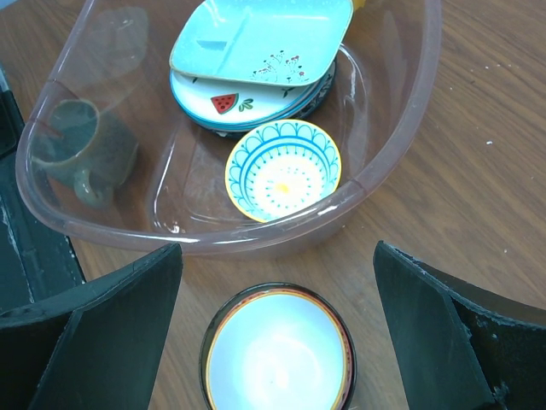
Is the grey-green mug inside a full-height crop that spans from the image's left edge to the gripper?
Yes

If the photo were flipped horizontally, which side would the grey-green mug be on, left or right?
Right

